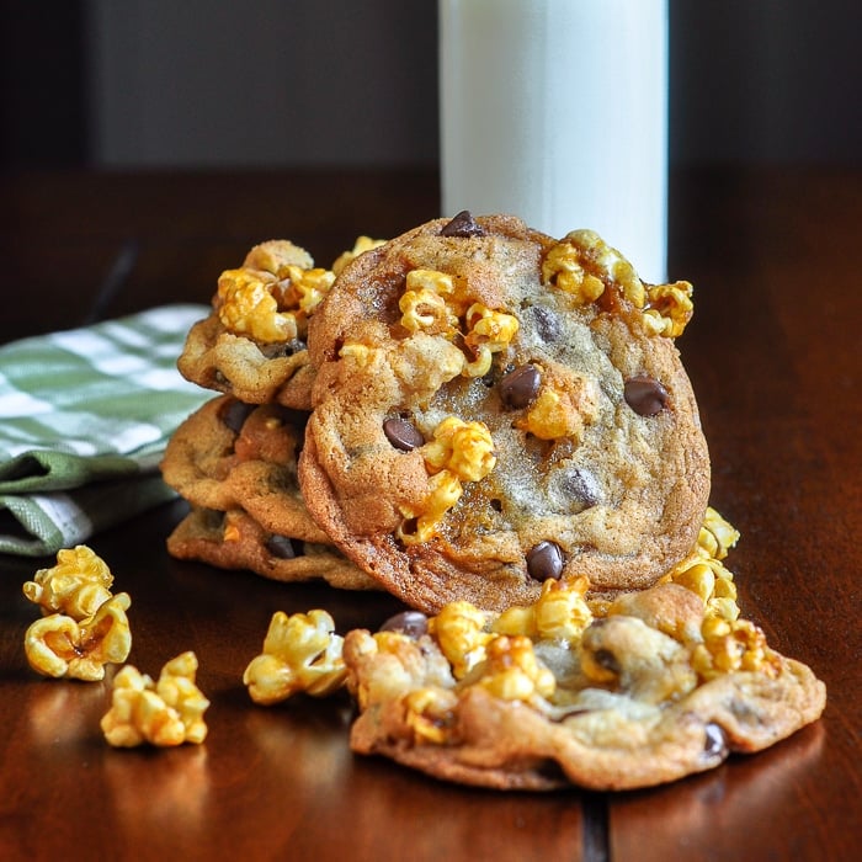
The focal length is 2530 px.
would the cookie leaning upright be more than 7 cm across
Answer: yep
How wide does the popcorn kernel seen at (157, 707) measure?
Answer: 2.1 cm
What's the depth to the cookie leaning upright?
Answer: 56.8 cm
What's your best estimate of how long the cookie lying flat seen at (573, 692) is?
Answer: 9.1 cm
